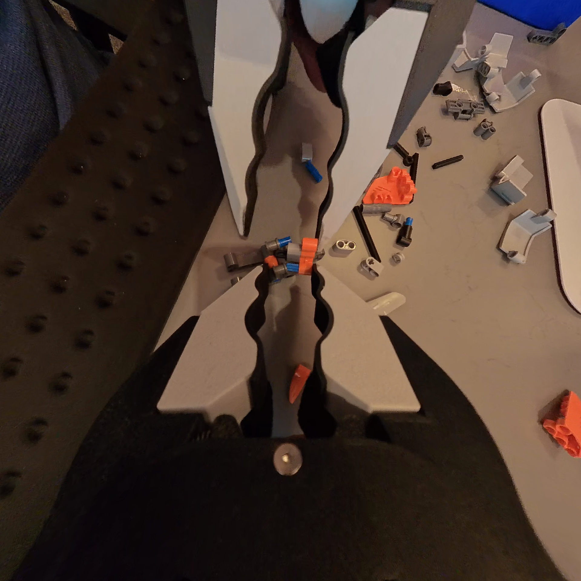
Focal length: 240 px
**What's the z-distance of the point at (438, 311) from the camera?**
18.3cm

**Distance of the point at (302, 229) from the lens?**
17.8cm

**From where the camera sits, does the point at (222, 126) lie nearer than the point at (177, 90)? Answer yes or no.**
Yes

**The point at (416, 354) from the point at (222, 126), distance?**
12.2cm

